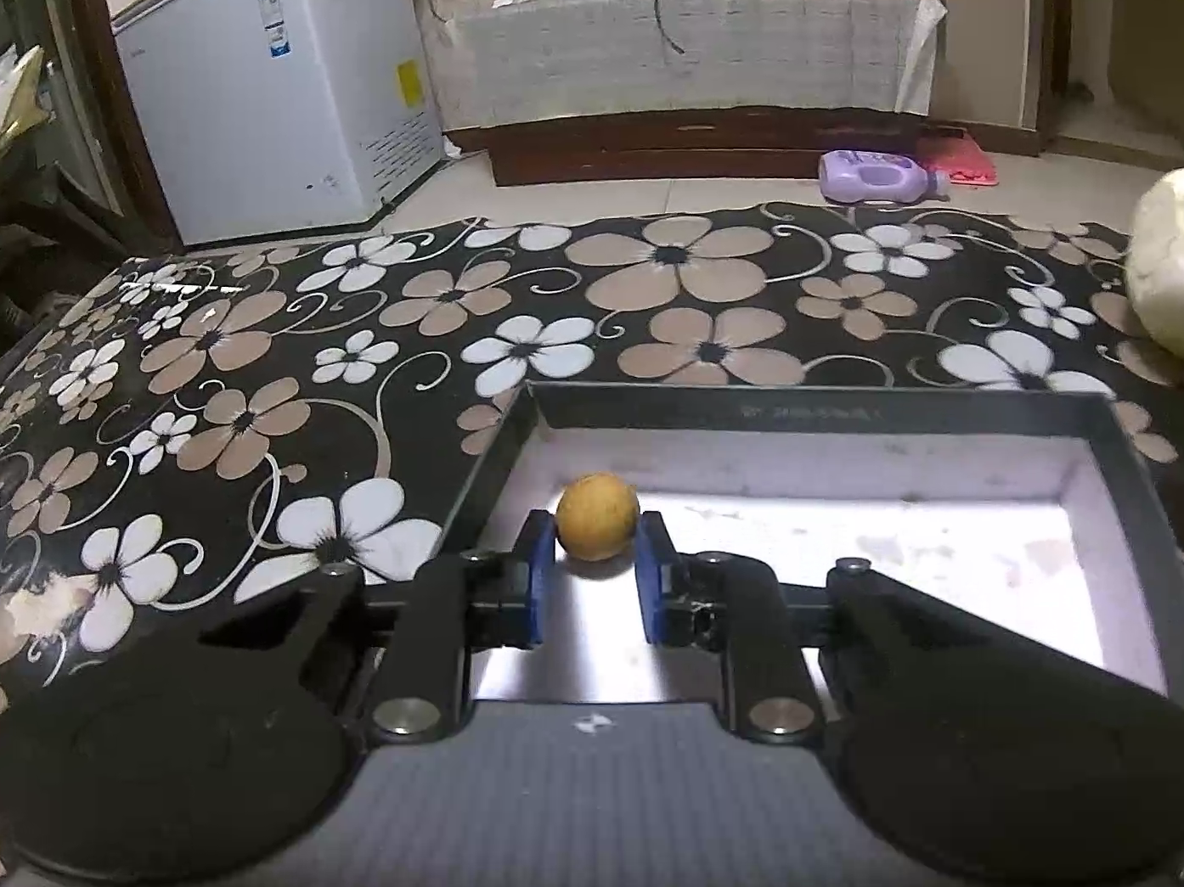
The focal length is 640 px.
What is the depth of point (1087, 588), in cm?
13.3
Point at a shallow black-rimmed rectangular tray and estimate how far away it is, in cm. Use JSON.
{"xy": [817, 403], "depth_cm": 16.1}
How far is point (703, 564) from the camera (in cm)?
10.9
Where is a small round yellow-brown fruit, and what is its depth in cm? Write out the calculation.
Location: (597, 516)
Endpoints: (597, 473), (597, 563)
Span in the image = 563 - 473 = 90 px
True span ~ 2.4 cm
Distance from the camera = focal length * true span / span in the image = 640 * 2.4 / 90 = 17.1 cm
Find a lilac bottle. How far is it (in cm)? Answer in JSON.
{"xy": [877, 178], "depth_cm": 131.6}
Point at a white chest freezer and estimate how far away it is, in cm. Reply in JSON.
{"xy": [274, 100], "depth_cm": 141.9}
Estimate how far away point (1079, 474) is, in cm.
14.5
